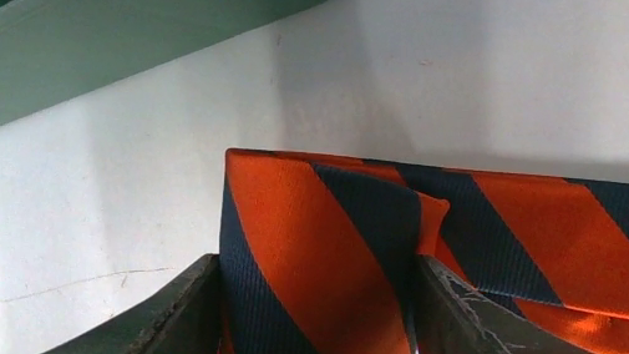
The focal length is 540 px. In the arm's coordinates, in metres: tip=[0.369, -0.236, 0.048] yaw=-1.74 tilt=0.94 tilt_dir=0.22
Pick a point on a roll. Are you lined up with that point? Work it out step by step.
Roll: at (320, 301)
Going straight down, the gripper lands at: (318, 266)
Error right in the image ≈ 0.015 m
Error up in the image ≈ -0.004 m
Image right, in the arm's axes = (cos(yaw), sin(yaw)) = (cos(-1.74), sin(-1.74)) = (-0.168, -0.986)
Image up, in the arm's axes = (-sin(yaw), cos(yaw)) = (0.986, -0.168)
Move = error right · image right + error up · image up = 0.015 · (-0.168, -0.986) + (-0.004) · (0.986, -0.168) = (-0.006, -0.014) m
New position = tip + move = (0.369, -0.236) + (-0.006, -0.014) = (0.363, -0.250) m
Length of the move = √((-0.006)² + (-0.014)²) = 0.015 m
Lined up (within 0.02 m)? 0.015 < 0.02, so yes
